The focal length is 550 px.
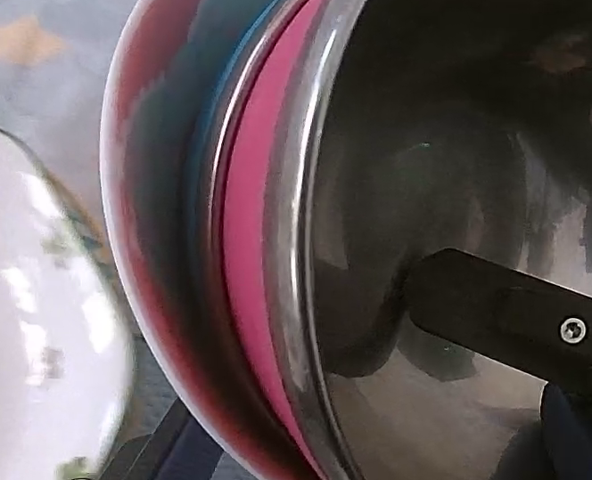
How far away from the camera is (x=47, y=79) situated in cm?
26.0

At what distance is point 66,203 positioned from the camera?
22.5 centimetres

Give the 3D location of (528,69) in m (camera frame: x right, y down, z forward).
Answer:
(0.058, -0.044, 0.125)

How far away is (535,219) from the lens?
13.7 cm

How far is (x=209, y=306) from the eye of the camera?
0.284 ft

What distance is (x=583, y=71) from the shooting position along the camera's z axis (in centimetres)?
12.2

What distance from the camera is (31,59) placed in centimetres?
26.3

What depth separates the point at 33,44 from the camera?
270mm

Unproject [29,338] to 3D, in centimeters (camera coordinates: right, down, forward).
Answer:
(-10.2, 3.7, 18.9)

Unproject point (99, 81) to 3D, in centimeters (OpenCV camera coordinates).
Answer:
(-10.6, -8.2, 27.0)

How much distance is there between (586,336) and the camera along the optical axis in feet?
0.26

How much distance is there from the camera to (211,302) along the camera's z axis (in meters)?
0.09
